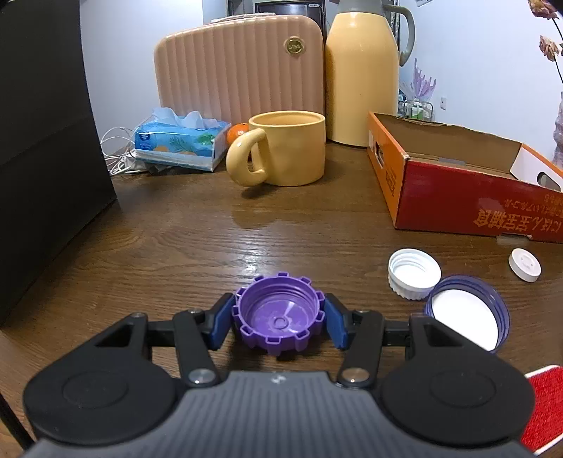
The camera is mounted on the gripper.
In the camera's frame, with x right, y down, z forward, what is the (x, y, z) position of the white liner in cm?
13.2, 6.1, 14.4
